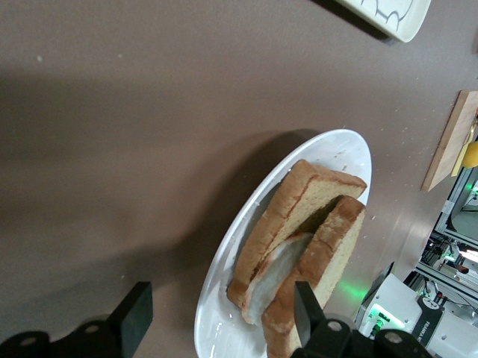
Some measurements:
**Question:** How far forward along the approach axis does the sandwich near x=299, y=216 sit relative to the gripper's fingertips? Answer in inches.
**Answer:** 1.9

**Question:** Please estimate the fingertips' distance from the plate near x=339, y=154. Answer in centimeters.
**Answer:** 14.2

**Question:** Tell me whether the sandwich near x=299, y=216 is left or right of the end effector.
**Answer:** right

